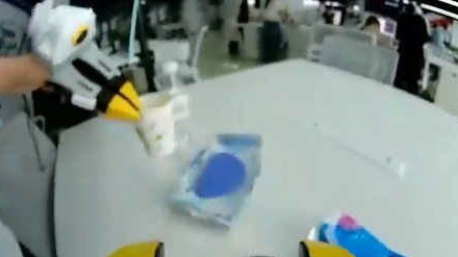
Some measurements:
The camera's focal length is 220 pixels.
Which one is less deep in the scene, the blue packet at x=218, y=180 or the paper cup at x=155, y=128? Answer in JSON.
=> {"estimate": "paper cup"}
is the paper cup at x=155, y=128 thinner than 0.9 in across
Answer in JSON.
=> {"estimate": false}
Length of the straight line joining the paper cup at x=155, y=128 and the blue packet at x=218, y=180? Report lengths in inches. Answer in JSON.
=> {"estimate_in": 5.3}
